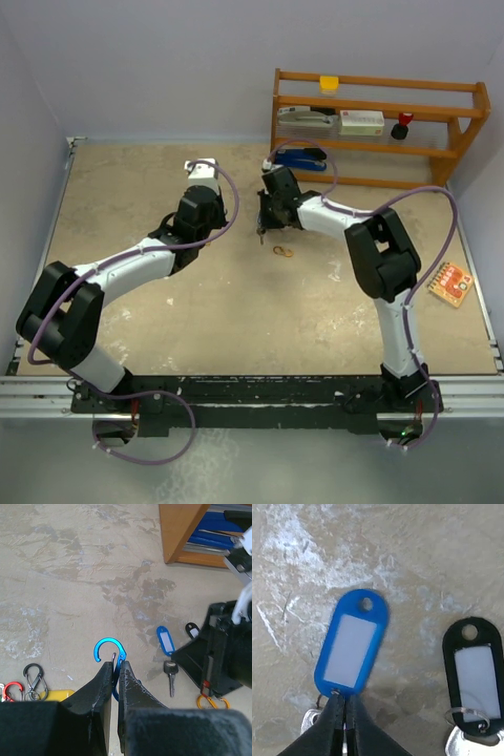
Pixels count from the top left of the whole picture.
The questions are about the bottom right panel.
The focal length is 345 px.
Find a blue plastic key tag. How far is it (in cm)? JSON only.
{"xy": [351, 642], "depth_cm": 14.5}
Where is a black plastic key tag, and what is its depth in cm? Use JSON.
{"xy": [475, 670], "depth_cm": 13.5}
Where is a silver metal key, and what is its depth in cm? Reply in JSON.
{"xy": [478, 749], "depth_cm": 14.4}
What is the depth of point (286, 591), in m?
0.149
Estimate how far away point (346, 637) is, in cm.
14.5
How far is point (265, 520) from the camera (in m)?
0.144
